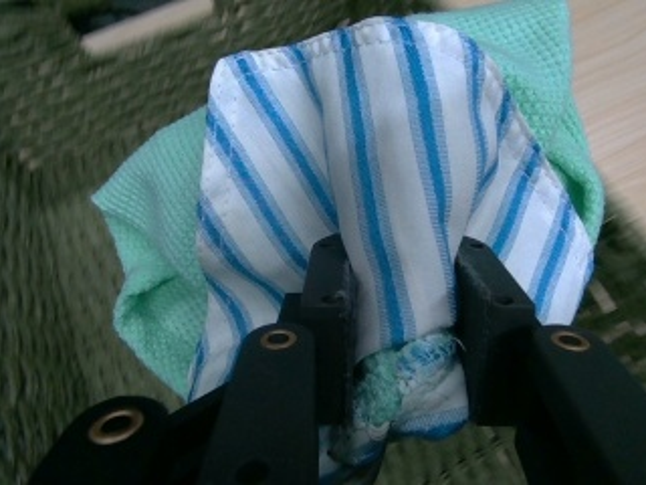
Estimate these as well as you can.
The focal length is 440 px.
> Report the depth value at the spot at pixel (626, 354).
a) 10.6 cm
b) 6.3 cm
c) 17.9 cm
c
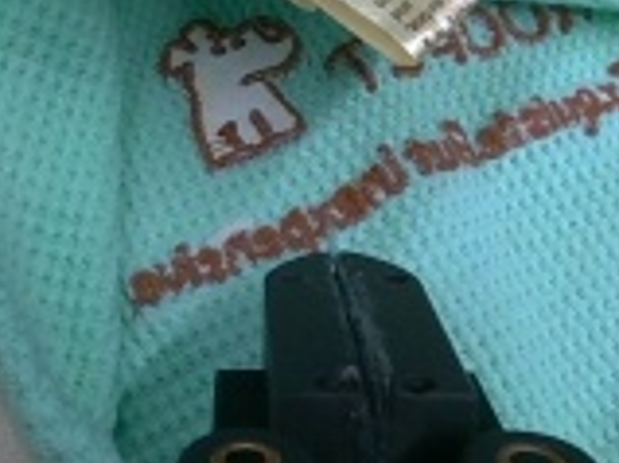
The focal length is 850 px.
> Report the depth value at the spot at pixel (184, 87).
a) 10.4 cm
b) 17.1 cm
a
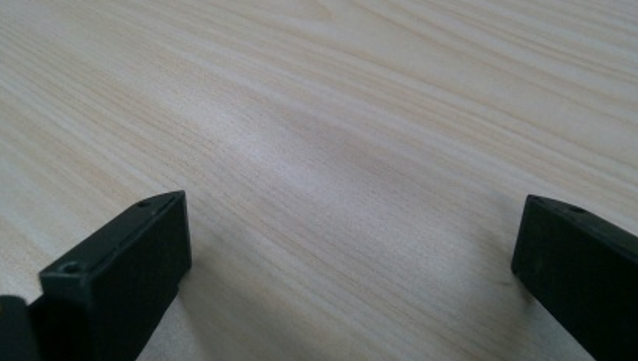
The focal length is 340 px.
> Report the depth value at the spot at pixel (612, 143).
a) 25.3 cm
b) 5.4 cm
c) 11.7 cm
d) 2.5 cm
c
